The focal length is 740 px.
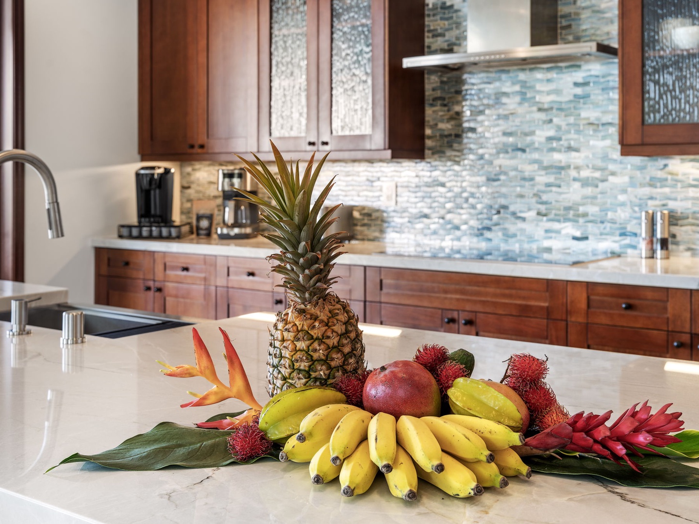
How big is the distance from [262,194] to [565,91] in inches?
77.3

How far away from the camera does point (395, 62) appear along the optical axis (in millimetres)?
3736

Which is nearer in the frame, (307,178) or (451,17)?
(307,178)

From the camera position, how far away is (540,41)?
339 centimetres

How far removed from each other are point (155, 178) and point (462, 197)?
6.12 feet

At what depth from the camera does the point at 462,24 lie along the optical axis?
3818 millimetres

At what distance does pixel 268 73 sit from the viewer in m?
4.13

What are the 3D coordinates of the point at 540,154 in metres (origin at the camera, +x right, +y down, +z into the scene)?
(0.94, -0.53, 3.64)

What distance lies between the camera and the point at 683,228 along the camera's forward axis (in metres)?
3.28

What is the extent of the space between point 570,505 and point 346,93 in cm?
322

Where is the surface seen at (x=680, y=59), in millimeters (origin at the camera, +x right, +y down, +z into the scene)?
(1317, -805, 2937)

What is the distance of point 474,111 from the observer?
3.81 m

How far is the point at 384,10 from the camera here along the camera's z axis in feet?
12.1

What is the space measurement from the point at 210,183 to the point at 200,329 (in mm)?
2968

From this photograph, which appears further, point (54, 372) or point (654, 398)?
point (54, 372)

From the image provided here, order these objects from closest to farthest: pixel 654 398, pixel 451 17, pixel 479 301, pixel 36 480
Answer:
pixel 36 480, pixel 654 398, pixel 479 301, pixel 451 17

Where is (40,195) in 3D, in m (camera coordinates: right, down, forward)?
(-1.71, -0.37, 4.12)

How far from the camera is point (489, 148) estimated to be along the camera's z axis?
3787 millimetres

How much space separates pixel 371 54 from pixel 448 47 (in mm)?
442

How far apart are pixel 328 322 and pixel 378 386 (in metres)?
0.16

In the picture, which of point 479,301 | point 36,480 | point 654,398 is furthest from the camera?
point 479,301

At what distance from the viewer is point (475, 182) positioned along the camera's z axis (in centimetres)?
384

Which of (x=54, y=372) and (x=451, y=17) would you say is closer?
(x=54, y=372)
